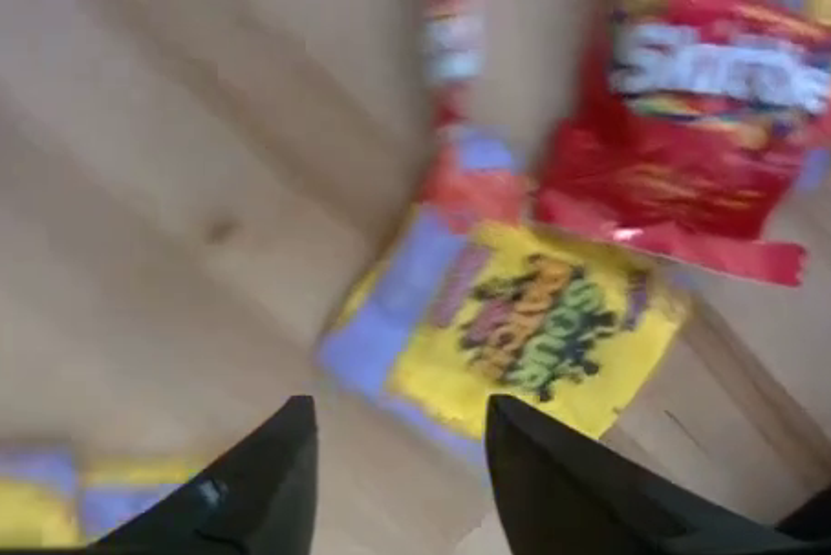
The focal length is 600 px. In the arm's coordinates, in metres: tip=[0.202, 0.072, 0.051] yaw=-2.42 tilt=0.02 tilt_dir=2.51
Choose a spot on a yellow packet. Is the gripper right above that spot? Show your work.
Yellow packet: at (539, 330)
Where the gripper would land: (399, 314)
Offset right in the image ≈ 0.039 m
Offset up in the image ≈ -0.005 m
Image right, in the arm's axes = (cos(yaw), sin(yaw)) = (cos(-2.42), sin(-2.42)) = (-0.751, -0.661)
Image up, in the arm's axes = (-sin(yaw), cos(yaw)) = (0.661, -0.751)
Move = offset right * image right + offset up * image up = 0.039 * (-0.751, -0.661) + (-0.005) * (0.661, -0.751) = (-0.033, -0.022) m
Target = tip + move = (0.202, 0.072) + (-0.033, -0.022) = (0.169, 0.050) m
Length of the move = sqrt((-0.033)^2 + (-0.022)^2) = 0.040 m
Lined up (within 0.02 m)? 0.040 >= 0.02, so no
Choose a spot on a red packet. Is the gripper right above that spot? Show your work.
Red packet: at (694, 110)
Where the gripper would land: (399, 314)
Offset right in the image ≈ 0.065 m
Offset up in the image ≈ 0.053 m
Image right, in the arm's axes = (cos(yaw), sin(yaw)) = (cos(-2.42), sin(-2.42)) = (-0.751, -0.661)
Image up, in the arm's axes = (-sin(yaw), cos(yaw)) = (0.661, -0.751)
Move = offset right * image right + offset up * image up = 0.065 * (-0.751, -0.661) + 0.053 * (0.661, -0.751) = (-0.014, -0.083) m
Target = tip + move = (0.202, 0.072) + (-0.014, -0.083) = (0.188, -0.011) m
Length of the move = sqrt((-0.014)^2 + (-0.083)^2) = 0.084 m
Lined up (within 0.02 m)? 0.084 >= 0.02, so no
